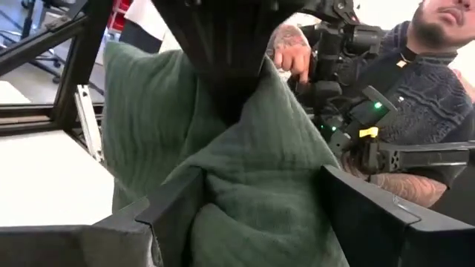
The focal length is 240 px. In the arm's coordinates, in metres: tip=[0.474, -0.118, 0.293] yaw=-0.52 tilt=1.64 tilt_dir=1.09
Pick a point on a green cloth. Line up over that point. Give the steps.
Green cloth: at (245, 186)
Where the gripper would land: (261, 177)
Gap right in the picture ≈ -0.009 m
Gap up in the picture ≈ -0.018 m
Picture right, in the arm's axes = (cos(yaw), sin(yaw)) = (cos(-0.52), sin(-0.52)) = (0.868, -0.497)
Picture up, in the arm's axes = (-sin(yaw), cos(yaw)) = (0.497, 0.868)
Move = gap right * picture right + gap up * picture up = -0.009 * (0.868, -0.497) + (-0.018) * (0.497, 0.868) = (-0.017, -0.011) m
New position = tip + move = (0.474, -0.118) + (-0.017, -0.011) = (0.457, -0.129) m
Distance to move = sqrt((-0.017)^2 + (-0.011)^2) = 0.02025 m
Lined up before moving (within 0.02 m)? 0.02025 >= 0.02, so no
